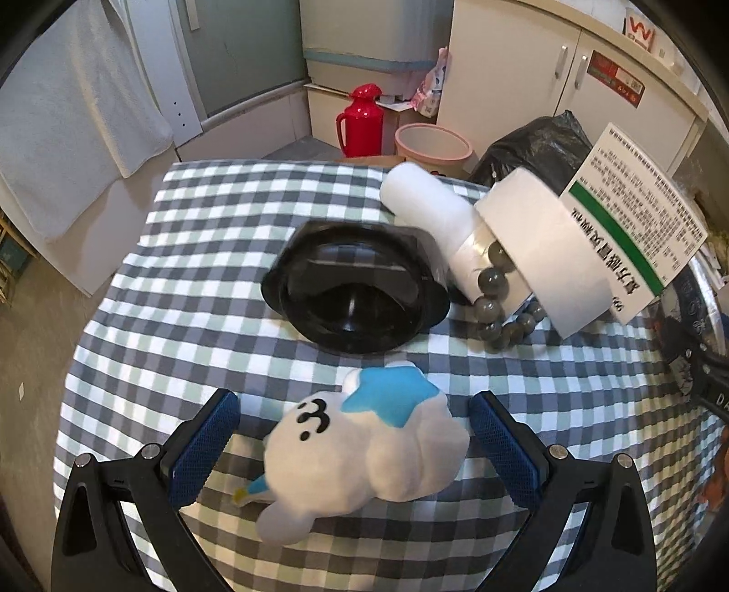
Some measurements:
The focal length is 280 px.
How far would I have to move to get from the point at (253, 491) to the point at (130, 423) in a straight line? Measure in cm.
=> about 8.6 cm
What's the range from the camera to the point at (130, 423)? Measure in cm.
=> about 10.2 cm
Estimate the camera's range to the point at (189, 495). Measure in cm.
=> about 6.2 cm
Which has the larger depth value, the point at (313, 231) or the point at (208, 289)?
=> the point at (208, 289)
